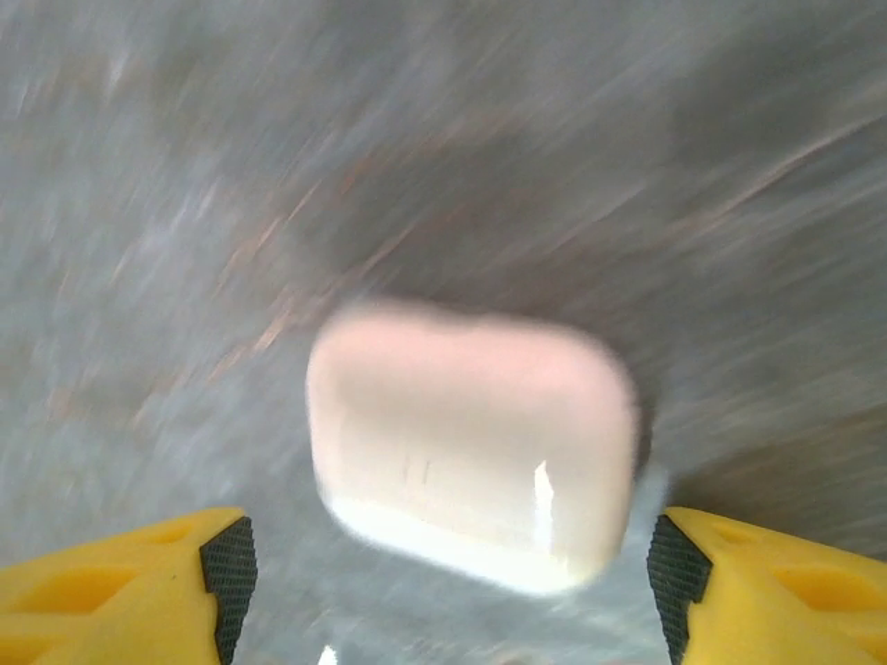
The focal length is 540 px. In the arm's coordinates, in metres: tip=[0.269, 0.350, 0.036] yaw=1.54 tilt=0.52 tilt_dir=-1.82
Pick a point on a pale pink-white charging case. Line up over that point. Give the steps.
Pale pink-white charging case: pixel (471, 452)
Going straight down, the gripper lands at: (456, 525)
Gap right in the picture ≈ 0.002 m
Gap up in the picture ≈ 0.014 m
Picture right, in the arm's axes = (cos(yaw), sin(yaw)) = (cos(1.54), sin(1.54)) = (0.031, 1.000)
Picture up, in the arm's axes = (-sin(yaw), cos(yaw)) = (-1.000, 0.031)
Move = gap right · picture right + gap up · picture up = 0.002 · (0.031, 1.000) + 0.014 · (-1.000, 0.031) = (-0.014, 0.002) m
New position = tip + move = (0.269, 0.350) + (-0.014, 0.002) = (0.255, 0.352) m
Distance to move = √((-0.014)² + 0.002²) = 0.014 m
Already lined up (within 0.02 m)? 0.014 < 0.02, so yes
